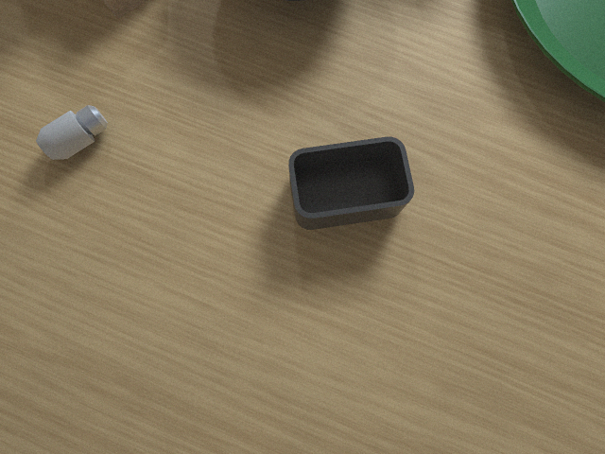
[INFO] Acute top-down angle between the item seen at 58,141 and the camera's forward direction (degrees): 53°
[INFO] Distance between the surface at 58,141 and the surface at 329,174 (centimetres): 17.5 centimetres
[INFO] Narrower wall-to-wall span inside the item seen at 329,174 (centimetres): 3.8 centimetres
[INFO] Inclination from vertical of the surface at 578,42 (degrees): 90°
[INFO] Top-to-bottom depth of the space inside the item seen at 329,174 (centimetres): 2.8 centimetres
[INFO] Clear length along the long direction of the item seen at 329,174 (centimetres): 6.6 centimetres
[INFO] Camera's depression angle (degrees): 77°
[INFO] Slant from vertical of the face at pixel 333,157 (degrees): 0°
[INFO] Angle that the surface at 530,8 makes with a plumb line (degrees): 69°
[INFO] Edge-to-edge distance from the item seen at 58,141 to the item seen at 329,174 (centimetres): 12.7 centimetres
